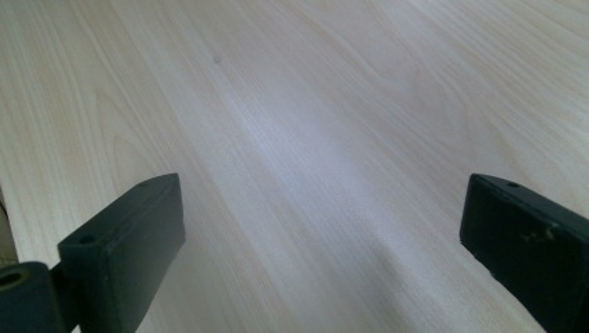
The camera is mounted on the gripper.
The estimated distance from the surface at (361, 254) to the surface at (128, 31) is 226 millimeters.
The range from the camera to the surface at (252, 221) is 160 millimeters.
The surface at (252, 221) and the surface at (499, 186) are 113 millimeters apart.
From the viewpoint of this photo, the surface at (128, 31) is 224 millimeters away.
The depth of the surface at (177, 27) is 223 millimeters.
